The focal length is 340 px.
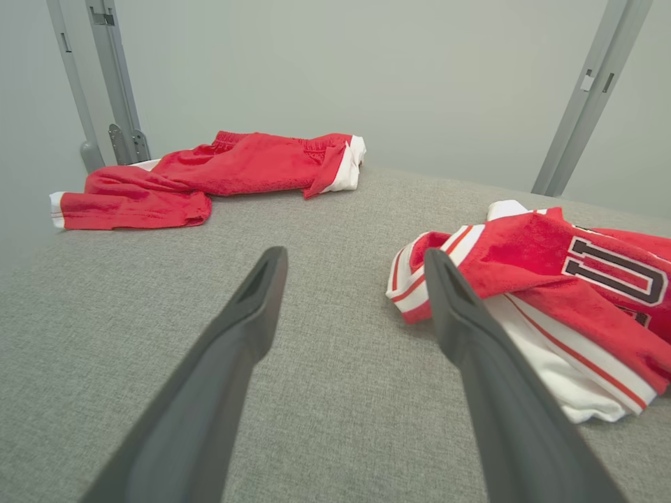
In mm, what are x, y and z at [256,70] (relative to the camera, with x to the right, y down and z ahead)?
(-167, -385, 712)

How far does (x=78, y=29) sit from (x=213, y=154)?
52.9 centimetres

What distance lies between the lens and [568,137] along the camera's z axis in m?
0.66

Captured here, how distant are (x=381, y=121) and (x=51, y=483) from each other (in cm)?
72.0

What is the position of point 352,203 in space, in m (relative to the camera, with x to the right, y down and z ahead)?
(0.018, -0.052, 0.364)

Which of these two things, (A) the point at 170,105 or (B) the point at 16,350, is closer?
(B) the point at 16,350

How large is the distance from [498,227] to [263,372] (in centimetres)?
17.6

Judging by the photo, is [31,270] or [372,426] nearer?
[372,426]

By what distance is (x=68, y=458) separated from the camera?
17.1 centimetres

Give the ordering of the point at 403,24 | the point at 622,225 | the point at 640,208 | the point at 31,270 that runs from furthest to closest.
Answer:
the point at 640,208 → the point at 403,24 → the point at 622,225 → the point at 31,270

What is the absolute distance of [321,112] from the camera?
0.73 m

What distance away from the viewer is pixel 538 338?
0.651ft

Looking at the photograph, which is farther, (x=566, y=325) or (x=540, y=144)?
(x=540, y=144)

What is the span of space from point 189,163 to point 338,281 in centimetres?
29.1

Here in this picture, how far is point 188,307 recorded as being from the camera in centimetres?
24.2

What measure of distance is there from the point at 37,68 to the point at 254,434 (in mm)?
780

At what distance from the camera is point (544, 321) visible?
193 mm

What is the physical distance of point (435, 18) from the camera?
0.59m

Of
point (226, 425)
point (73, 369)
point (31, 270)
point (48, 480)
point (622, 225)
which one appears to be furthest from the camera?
point (622, 225)

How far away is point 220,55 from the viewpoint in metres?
0.71

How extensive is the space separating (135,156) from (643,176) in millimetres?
1180

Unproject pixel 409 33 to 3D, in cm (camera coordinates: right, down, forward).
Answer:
(13.8, -40.9, 61.6)

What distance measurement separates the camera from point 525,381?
0.06m
